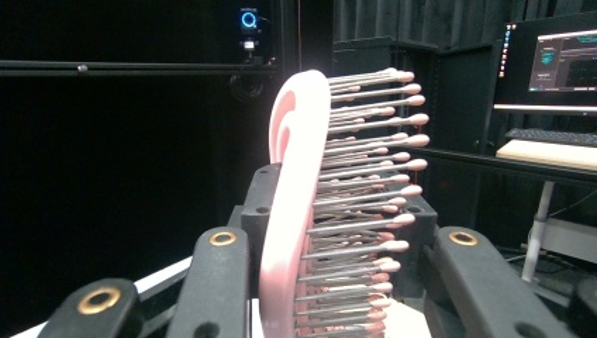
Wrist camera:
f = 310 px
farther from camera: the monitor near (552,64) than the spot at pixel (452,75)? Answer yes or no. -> no
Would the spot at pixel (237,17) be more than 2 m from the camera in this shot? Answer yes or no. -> no
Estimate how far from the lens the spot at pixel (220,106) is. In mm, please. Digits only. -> 1291
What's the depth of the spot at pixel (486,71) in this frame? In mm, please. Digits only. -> 1289
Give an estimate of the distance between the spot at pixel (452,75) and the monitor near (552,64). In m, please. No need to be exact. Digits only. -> 0.41
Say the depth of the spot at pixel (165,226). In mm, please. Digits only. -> 1226
